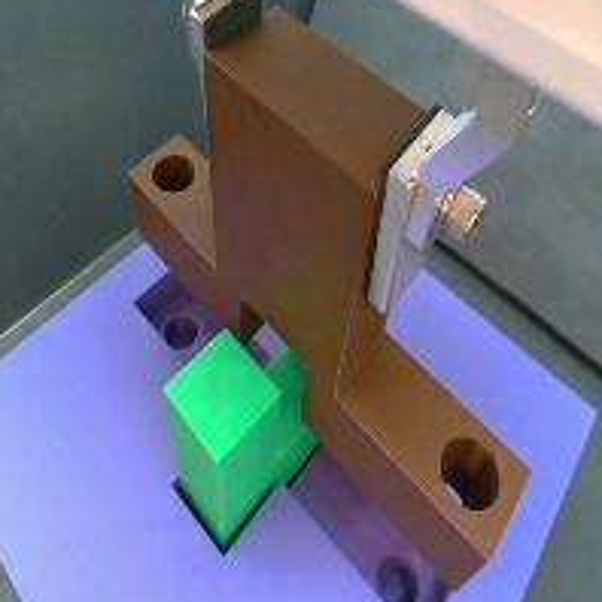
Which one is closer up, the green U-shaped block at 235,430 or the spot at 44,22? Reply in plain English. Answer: Of the green U-shaped block at 235,430 and the spot at 44,22, the shallower in depth is the green U-shaped block at 235,430.
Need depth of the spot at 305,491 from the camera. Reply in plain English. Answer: The depth of the spot at 305,491 is 22.9 cm.
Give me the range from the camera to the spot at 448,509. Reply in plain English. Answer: The z-distance from the camera to the spot at 448,509 is 14.3 cm.
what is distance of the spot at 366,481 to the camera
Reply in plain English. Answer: The spot at 366,481 appears at a camera distance of 16.9 cm.
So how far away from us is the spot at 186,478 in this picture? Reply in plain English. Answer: The spot at 186,478 sits 19.1 cm from the camera.
